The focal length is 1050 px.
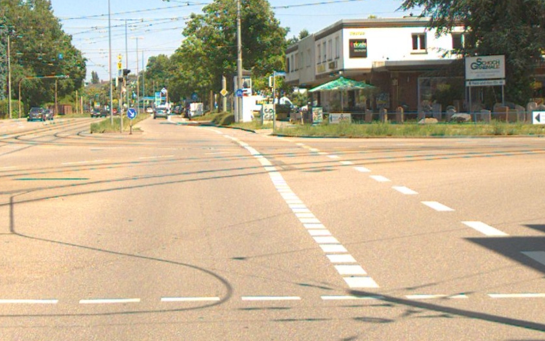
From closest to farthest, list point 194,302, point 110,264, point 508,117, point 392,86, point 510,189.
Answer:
point 194,302 < point 110,264 < point 510,189 < point 508,117 < point 392,86

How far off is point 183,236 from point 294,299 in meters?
3.98

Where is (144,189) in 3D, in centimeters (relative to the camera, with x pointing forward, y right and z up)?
(1912, -234, -34)

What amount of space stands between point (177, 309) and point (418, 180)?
42.3 ft

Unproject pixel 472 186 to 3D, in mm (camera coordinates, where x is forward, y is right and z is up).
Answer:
(19353, 3588, -255)

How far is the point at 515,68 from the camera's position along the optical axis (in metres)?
62.1

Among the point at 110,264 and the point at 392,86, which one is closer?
the point at 110,264

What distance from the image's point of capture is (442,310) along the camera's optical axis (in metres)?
8.06

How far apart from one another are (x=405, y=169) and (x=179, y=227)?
11.7 meters

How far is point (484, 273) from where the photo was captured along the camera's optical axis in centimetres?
967

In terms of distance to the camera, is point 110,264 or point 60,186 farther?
point 60,186

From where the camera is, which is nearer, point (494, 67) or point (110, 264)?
point (110, 264)

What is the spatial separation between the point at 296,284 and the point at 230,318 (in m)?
1.51

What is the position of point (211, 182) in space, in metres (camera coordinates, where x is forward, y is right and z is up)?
(20.93, -1.23, -0.22)

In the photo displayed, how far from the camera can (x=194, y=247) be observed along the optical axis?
1135 cm

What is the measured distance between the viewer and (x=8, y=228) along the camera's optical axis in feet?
42.8

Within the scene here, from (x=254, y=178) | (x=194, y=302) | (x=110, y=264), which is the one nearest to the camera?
(x=194, y=302)

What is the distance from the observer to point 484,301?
8514 mm

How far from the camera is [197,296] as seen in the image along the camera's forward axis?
28.0 ft

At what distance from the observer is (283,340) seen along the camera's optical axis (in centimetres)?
706

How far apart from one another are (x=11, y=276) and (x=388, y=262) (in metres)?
3.61

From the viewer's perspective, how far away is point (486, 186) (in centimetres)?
1925

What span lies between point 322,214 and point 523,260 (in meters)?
4.68
